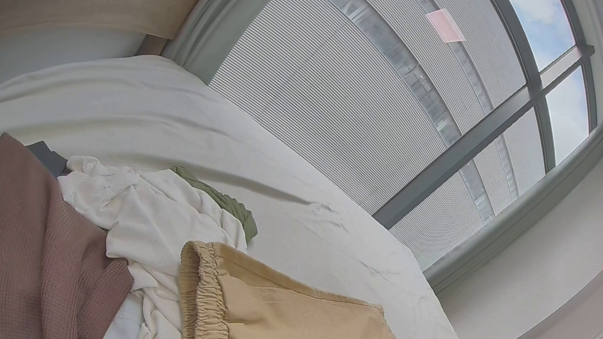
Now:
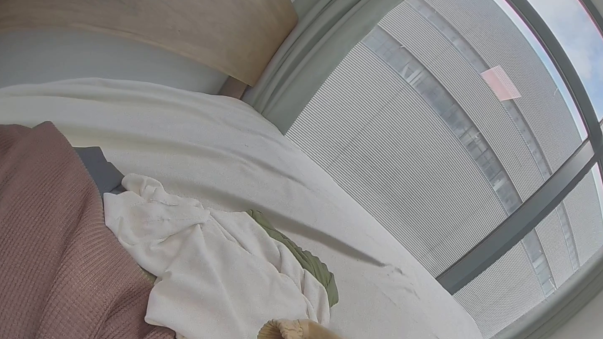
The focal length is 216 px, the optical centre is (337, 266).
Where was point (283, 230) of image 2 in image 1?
[205, 180]
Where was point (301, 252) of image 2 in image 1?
[221, 196]
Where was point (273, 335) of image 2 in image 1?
[191, 252]
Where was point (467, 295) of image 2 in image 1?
[407, 226]
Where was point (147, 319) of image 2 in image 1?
[107, 254]
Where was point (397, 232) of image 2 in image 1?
[331, 172]
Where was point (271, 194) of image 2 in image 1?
[193, 149]
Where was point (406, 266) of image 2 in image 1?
[336, 204]
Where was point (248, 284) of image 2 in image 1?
[175, 223]
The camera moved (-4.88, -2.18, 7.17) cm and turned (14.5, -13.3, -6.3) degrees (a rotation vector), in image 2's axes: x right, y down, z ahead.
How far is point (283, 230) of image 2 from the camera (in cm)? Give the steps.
Same point in image 1: (205, 180)
Lens distortion: too large to triangulate
Depth by eye ≈ 35.1 cm
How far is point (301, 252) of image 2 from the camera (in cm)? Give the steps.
Same point in image 1: (221, 196)
Lens distortion: too large to triangulate
Depth by eye ≈ 27.9 cm
